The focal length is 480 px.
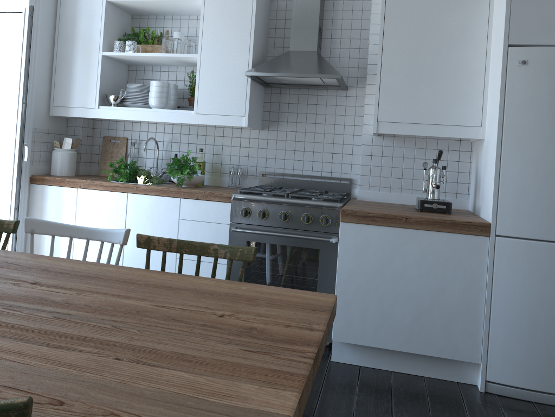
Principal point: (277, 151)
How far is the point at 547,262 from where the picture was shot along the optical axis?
2.41 meters

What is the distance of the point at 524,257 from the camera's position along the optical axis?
244cm

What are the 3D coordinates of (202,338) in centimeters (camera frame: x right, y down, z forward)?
(-18, 44, 113)

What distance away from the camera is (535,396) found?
2408 millimetres

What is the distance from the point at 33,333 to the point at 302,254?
1.96 meters

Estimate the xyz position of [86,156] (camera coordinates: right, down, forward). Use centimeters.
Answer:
(-157, 4, 392)

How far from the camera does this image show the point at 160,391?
866 mm

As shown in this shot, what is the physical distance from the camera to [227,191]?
3.25m

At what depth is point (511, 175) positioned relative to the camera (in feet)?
8.09

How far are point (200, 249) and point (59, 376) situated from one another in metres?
0.88

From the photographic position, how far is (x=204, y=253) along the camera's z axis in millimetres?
1759

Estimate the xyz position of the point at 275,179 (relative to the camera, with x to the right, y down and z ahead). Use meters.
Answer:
(-0.02, 0.21, 3.60)

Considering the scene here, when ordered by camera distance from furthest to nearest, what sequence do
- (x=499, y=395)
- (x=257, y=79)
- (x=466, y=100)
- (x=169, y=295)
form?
(x=257, y=79)
(x=466, y=100)
(x=499, y=395)
(x=169, y=295)

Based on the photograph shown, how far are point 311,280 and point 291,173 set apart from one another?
942mm

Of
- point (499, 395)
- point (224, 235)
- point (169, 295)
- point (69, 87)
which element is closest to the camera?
point (169, 295)

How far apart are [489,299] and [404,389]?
64cm

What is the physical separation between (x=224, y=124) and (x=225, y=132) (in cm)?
39

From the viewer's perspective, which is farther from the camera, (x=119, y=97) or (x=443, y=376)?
(x=119, y=97)

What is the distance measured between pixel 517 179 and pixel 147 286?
1.92 meters

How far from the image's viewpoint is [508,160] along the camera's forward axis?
247 cm

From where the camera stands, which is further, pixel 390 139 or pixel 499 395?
pixel 390 139

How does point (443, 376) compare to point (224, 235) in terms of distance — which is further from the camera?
point (224, 235)

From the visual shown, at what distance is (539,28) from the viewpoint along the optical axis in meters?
2.46
